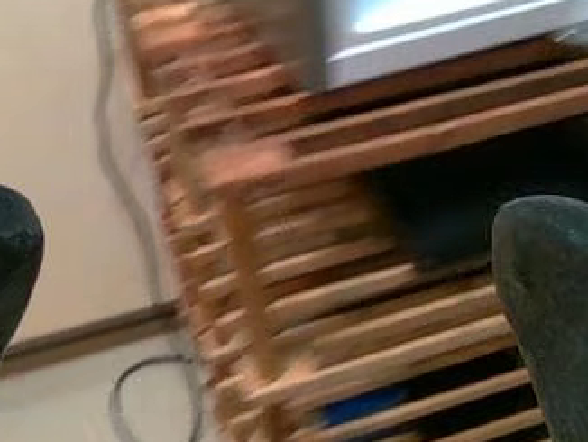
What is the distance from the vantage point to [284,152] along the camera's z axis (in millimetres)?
421

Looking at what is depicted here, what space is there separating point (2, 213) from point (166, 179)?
65.8cm

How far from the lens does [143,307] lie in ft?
3.592

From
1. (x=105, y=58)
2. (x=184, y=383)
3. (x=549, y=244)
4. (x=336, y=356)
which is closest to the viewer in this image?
(x=549, y=244)

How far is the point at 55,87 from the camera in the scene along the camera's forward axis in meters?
0.847

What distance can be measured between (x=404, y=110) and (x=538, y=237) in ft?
1.175

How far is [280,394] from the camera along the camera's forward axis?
507mm

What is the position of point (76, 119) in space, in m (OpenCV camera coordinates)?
(-0.265, -0.122, 0.879)

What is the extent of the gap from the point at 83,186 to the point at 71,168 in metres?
0.032

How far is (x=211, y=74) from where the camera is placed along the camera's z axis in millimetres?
503

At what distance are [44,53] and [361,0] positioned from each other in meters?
0.473

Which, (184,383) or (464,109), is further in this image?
(184,383)

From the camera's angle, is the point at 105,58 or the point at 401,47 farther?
the point at 105,58

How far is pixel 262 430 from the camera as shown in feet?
1.821

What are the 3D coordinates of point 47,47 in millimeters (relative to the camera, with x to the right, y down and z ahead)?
(-284, -199, 818)

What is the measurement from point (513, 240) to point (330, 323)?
48.5cm

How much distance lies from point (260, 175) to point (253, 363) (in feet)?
0.495

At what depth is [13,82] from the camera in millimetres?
827

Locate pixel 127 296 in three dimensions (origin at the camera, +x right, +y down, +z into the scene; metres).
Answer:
(-0.243, 0.111, 1.073)

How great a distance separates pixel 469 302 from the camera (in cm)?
58.4

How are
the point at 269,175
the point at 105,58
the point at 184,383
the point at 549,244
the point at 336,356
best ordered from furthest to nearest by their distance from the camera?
the point at 184,383
the point at 105,58
the point at 336,356
the point at 269,175
the point at 549,244

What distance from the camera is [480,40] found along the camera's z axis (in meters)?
0.471

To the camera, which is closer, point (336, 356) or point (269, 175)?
point (269, 175)
